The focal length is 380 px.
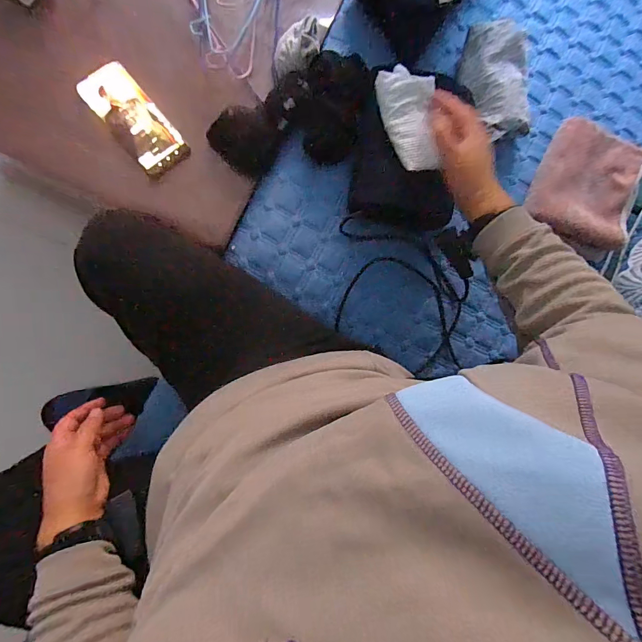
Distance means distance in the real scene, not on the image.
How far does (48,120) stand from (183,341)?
37.5cm

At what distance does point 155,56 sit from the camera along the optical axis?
0.592 metres

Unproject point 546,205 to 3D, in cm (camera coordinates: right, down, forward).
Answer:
(35.0, -18.0, 58.7)

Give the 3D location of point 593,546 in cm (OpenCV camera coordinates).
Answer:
(10.0, 8.2, 13.9)

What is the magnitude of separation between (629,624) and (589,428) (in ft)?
0.256

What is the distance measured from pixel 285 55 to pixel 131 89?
22.8 centimetres

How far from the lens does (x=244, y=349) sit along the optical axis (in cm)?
56.6

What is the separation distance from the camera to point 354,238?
0.575m

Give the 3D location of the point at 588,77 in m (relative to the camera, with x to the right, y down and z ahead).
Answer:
(0.475, -0.433, 0.671)

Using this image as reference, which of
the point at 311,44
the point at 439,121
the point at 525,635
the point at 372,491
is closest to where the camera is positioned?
the point at 525,635

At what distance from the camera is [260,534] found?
0.220 meters

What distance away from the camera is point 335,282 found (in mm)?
580

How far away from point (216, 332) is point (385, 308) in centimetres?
26.2

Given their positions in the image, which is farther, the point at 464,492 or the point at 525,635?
the point at 464,492

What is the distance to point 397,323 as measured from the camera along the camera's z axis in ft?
1.974

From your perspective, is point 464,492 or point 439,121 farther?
point 439,121

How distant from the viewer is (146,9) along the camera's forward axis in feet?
1.909

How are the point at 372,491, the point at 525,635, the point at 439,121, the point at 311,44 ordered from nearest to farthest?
1. the point at 525,635
2. the point at 372,491
3. the point at 439,121
4. the point at 311,44

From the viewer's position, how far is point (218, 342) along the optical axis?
0.562 meters

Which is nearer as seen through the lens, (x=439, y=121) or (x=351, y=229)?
(x=439, y=121)

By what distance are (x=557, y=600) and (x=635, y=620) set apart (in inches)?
0.88

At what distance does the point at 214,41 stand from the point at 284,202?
255 millimetres

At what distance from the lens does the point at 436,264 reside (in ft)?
1.973
